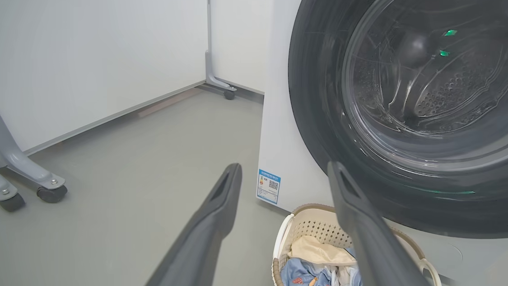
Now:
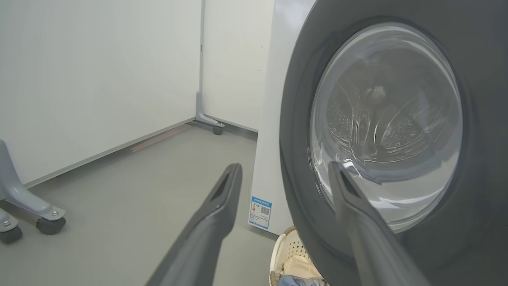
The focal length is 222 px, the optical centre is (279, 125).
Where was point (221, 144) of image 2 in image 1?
[231, 110]
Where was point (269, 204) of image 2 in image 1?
[278, 179]
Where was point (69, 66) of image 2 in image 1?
[56, 21]
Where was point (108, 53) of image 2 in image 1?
[99, 6]
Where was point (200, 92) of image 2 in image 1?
[209, 52]
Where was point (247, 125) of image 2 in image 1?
[260, 90]
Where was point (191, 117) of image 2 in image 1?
[201, 80]
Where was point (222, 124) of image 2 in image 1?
[234, 88]
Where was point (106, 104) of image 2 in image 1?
[104, 65]
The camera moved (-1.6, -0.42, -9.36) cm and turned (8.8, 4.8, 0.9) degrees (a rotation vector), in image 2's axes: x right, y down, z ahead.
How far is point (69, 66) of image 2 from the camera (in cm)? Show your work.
Match in image 1: (56, 21)
Lens distortion: too large to triangulate
Depth ≈ 62.1 cm
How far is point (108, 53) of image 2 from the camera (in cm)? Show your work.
Match in image 1: (99, 6)
Lens distortion: too large to triangulate
Depth ≈ 70.7 cm
